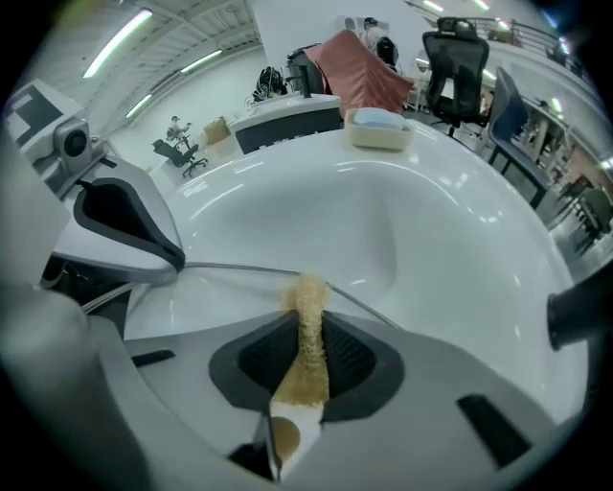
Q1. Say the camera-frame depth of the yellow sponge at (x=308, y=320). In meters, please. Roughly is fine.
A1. I'd estimate 0.10 m.

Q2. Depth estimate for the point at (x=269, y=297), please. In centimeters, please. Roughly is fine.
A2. About 14 cm from the camera.

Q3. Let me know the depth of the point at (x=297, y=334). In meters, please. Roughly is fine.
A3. 0.10 m, roughly.

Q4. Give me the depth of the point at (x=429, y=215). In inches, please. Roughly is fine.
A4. About 4 in from the camera.

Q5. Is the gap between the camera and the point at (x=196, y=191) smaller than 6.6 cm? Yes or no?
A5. No

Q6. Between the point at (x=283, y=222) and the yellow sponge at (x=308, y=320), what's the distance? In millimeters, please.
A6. approx 92 mm

